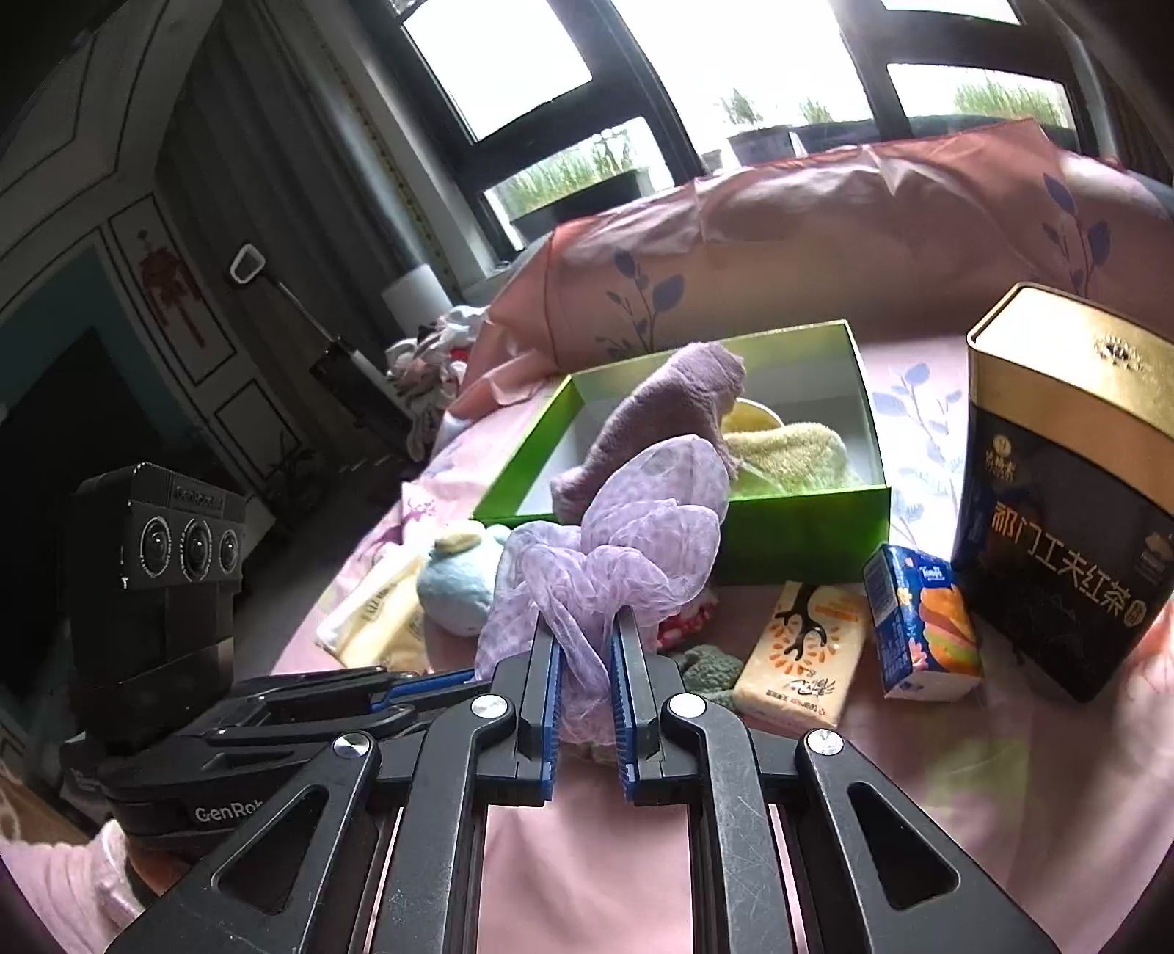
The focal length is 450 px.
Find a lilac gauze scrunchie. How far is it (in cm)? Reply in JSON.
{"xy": [646, 541], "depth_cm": 11.7}
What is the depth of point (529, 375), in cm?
65.2
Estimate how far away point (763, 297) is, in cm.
46.6
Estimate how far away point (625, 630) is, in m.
0.101
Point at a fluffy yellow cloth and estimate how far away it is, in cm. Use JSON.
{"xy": [805, 459], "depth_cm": 25.1}
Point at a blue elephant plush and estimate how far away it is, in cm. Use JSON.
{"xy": [454, 588], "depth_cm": 23.9}
